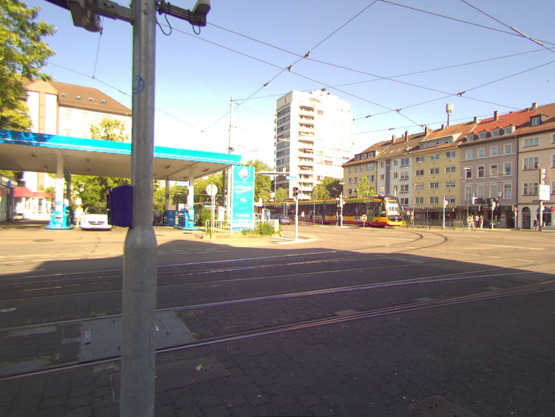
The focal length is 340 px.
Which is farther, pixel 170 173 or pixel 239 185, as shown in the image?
pixel 170 173

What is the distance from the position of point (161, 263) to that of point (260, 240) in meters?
8.24

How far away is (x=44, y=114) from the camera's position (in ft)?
163

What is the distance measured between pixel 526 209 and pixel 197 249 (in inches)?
2379

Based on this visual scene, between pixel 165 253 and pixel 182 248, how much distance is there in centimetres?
199

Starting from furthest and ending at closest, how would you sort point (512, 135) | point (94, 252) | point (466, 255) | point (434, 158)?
point (434, 158) → point (512, 135) → point (94, 252) → point (466, 255)

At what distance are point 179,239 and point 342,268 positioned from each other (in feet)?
33.4

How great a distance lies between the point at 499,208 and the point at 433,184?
13496 millimetres

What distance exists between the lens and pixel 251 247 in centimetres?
1347

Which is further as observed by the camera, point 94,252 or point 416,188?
point 416,188

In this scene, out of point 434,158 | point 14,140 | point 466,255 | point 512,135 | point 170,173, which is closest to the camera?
point 466,255

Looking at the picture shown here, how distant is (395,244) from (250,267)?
27.9 ft

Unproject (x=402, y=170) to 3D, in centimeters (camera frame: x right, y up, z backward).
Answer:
(2746, 788, -7372)

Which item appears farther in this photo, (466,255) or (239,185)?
(239,185)

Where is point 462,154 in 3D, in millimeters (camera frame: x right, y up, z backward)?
(34019, 9540, -61617)

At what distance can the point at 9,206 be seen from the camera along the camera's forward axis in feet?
116

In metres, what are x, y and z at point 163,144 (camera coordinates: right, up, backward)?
(-7.20, 3.87, -21.90)

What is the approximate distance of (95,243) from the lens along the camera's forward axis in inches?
571

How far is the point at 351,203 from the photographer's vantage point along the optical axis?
40.9m

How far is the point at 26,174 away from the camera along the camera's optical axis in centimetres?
4876

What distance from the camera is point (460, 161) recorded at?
6194cm

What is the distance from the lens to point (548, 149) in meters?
49.6

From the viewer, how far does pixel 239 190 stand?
65.2 feet
